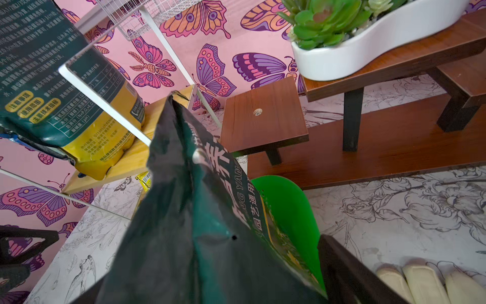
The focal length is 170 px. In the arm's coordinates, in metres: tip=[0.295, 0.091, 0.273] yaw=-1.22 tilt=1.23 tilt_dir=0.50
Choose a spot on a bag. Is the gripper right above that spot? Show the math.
Bag: pixel (49, 116)
Going straight down, the gripper lands at: (302, 293)
Offset right in the picture ≈ -0.254 m
Offset up in the picture ≈ 0.159 m
Picture right, in the arm's axes = (cos(yaw), sin(yaw)) = (cos(-1.22), sin(-1.22)) = (0.344, -0.939)
Picture up, in the arm's axes = (-sin(yaw), cos(yaw)) = (0.939, 0.344)
Move = offset right × picture right + offset up × picture up = -0.254 × (0.344, -0.939) + 0.159 × (0.939, 0.344) = (0.062, 0.293) m
Goal = tip + move = (0.295, 0.091) + (0.062, 0.293) = (0.357, 0.384) m
Length of the move = √(0.062² + 0.293²) = 0.299 m
Lined up (within 0.02 m)? 0.299 ≥ 0.02, so no
